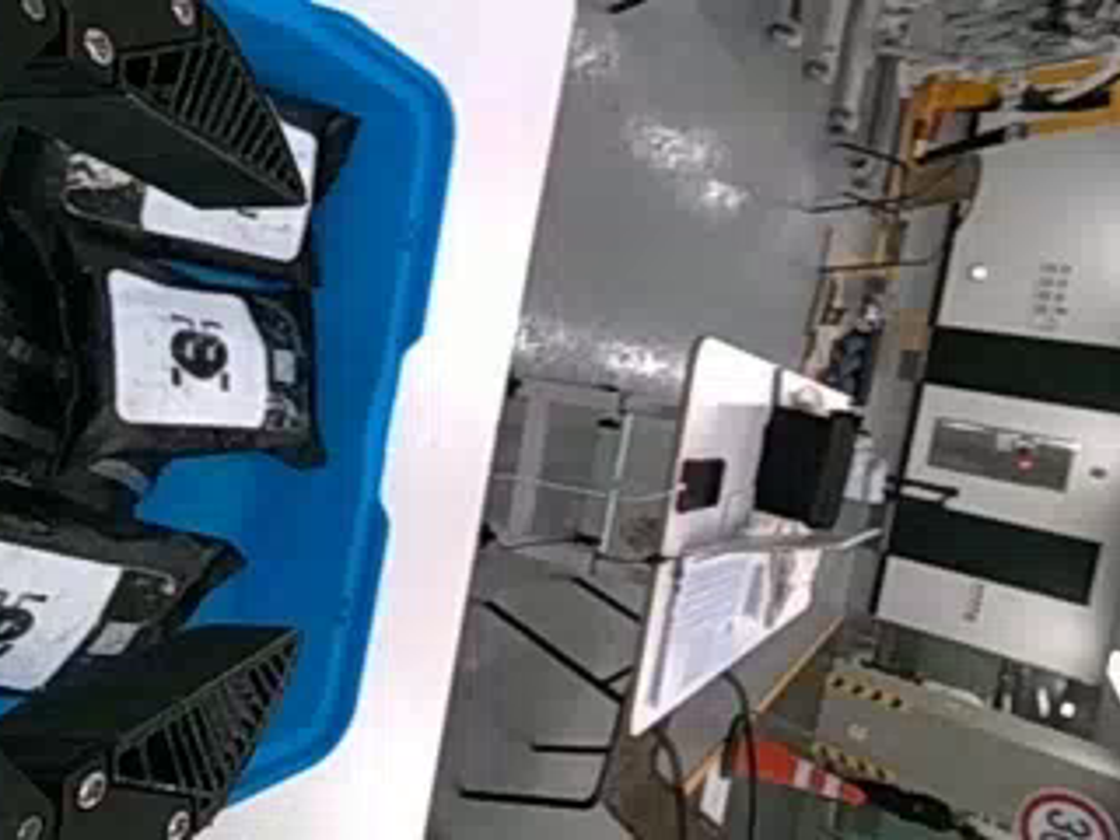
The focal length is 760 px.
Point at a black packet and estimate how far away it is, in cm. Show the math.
Position in the image: (194, 351)
Endpoints: (71, 348), (313, 348)
Size in pixels = 313 - 71 = 242 px
Real size: about 10.0 cm
Distance from the camera = focal length * real size / size in pixels = 760 * 10.0 / 242 = 31.4 cm
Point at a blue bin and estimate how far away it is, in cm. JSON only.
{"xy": [302, 519], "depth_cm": 36.5}
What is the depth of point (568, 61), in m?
1.915
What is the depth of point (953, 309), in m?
8.725
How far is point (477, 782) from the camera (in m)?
2.149
